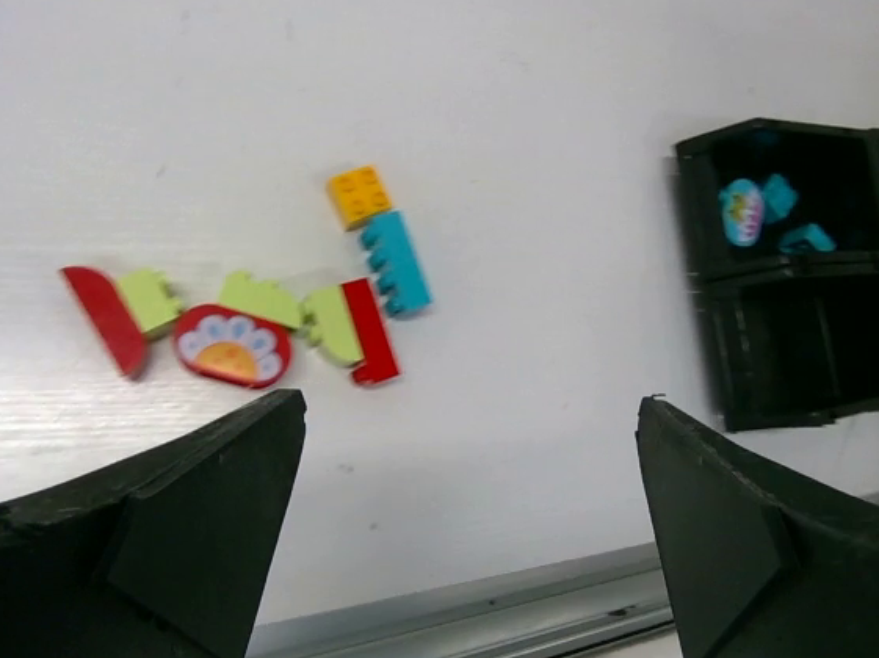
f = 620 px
Would a ruler show the yellow lego at (x=358, y=193) as wider than 3 inches? no
Find the depth of the cyan lego at (x=386, y=238). In inches, please. Roughly is fine. Reply in plain English. 15 inches.
